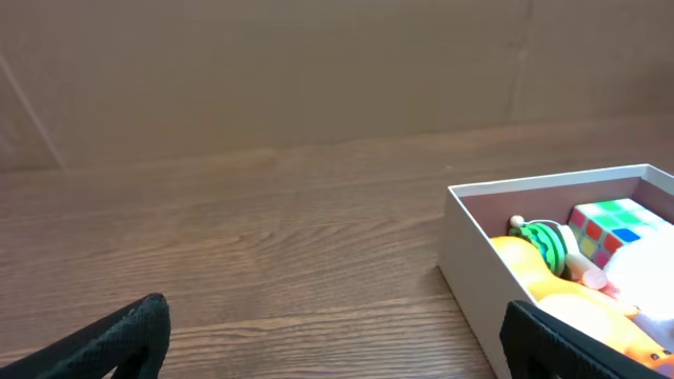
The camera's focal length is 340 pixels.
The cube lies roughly 310 millimetres from the fingertips.
